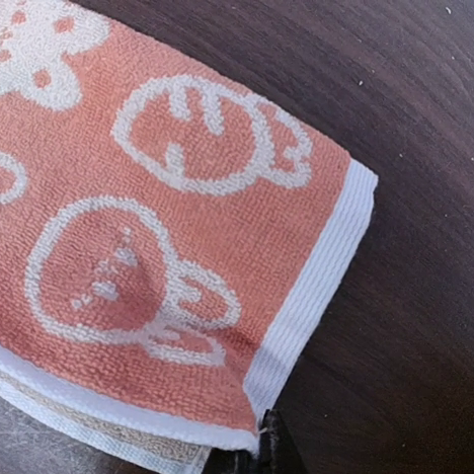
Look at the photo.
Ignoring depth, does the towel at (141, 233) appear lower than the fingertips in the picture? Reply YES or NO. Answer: NO.
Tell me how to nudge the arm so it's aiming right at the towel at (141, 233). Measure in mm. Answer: Aiming the tool tip at the towel without moving forward requires 34mm to the left and 49mm up.
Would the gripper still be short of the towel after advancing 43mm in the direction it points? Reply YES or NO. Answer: NO
